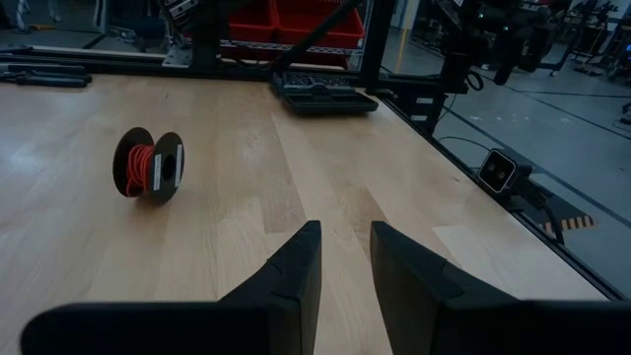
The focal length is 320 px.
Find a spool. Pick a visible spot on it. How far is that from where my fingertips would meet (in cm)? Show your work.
Where the fingertips would meet: pixel (347, 236), depth ≈ 11.0 cm
Spool: pixel (168, 154), depth ≈ 29.3 cm
Ahead = object depth - fingertip depth = 29.3 - 11.0 = 18.3 cm
Right of the fingertips ≈ -14.8 cm
Down from the fingertips ≈ -4.3 cm
Total distance = sqrt(ahead^2 + right^2 + down^2) = sqrt(18.3^2 + (-14.8)^2 + (-4.3)^2) = 23.9 cm
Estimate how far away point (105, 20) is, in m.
2.712
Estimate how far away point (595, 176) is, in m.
2.432
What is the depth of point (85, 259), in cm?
24.5
